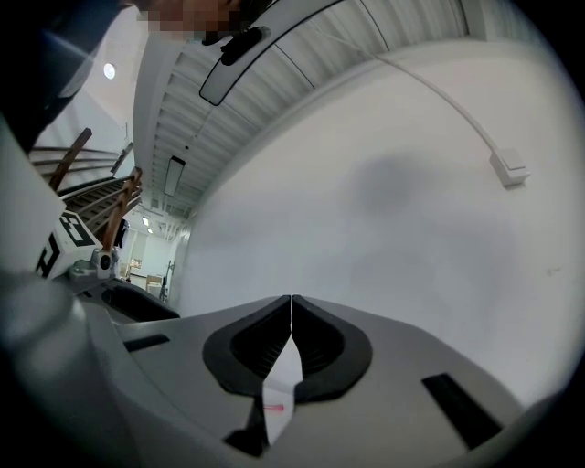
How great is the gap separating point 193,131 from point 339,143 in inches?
69.50

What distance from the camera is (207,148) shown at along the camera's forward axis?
148.2cm

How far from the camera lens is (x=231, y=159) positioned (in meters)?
1.655

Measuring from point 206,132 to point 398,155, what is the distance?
74.01 inches

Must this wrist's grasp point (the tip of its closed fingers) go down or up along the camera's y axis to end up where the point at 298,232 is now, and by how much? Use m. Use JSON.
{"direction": "up", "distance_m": 0.045}

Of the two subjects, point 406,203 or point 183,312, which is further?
point 183,312

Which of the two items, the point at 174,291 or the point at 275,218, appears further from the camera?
the point at 174,291

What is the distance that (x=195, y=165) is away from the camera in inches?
69.23

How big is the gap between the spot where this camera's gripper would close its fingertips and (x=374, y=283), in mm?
290

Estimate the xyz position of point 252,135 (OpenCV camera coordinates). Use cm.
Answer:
(-47.7, -108.1, 137.0)

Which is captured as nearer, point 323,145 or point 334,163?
point 334,163

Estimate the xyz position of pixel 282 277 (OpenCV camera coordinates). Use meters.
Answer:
(-0.043, 0.174, 0.495)

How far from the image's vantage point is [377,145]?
1.276 feet

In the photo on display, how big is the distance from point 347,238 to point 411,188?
22.3cm

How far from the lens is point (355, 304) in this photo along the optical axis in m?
0.312

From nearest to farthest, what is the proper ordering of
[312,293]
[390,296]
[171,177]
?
[390,296] → [312,293] → [171,177]

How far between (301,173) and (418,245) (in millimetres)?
519

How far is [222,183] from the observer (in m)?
1.514

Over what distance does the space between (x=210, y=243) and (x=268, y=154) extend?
0.912 m

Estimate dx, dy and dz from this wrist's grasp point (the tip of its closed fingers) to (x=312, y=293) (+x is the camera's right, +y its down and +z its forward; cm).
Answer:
(6.1, 14.2, 29.5)

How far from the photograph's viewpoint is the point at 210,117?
1.093 meters

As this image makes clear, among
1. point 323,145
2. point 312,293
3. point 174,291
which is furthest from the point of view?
point 174,291

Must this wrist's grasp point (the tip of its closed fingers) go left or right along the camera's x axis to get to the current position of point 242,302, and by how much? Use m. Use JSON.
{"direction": "left", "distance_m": 0.246}

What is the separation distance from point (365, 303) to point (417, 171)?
37.8cm

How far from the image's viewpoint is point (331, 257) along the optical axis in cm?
39.6

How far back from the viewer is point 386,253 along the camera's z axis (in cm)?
30.2

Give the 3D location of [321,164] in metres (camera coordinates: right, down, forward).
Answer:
(0.110, -0.273, 0.534)
